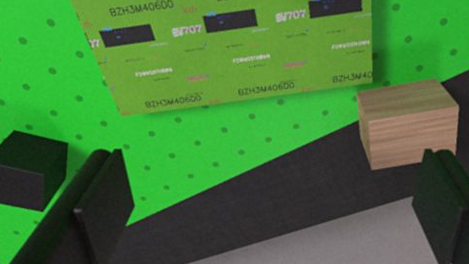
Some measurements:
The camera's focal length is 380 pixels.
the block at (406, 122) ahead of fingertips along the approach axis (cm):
8.2
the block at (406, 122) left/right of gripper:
right
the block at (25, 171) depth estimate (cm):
21.2
